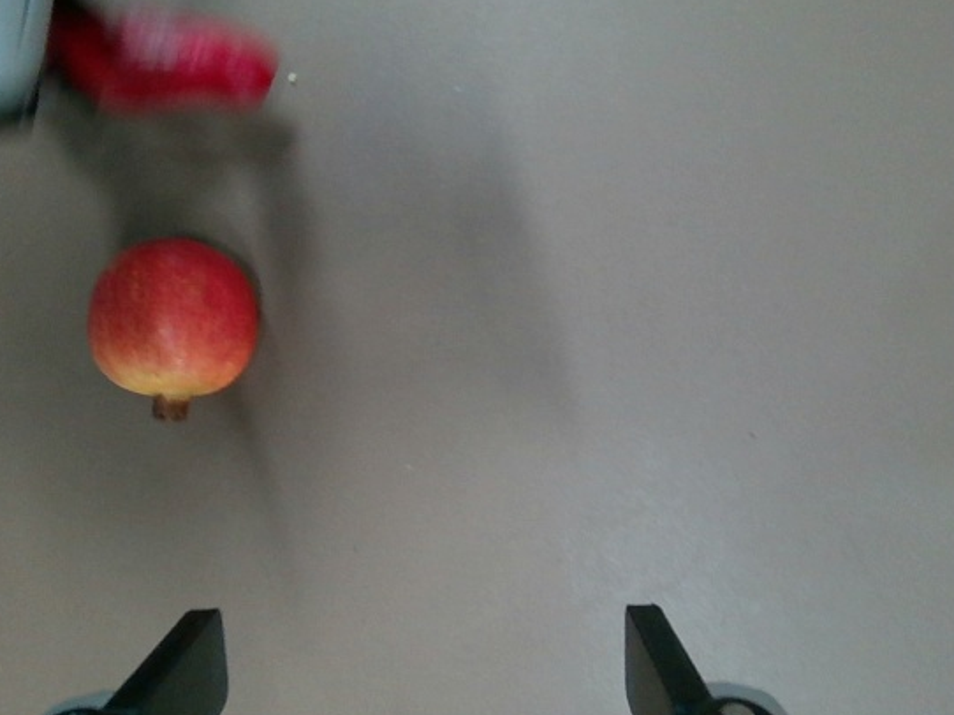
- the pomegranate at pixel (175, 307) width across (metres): 0.076
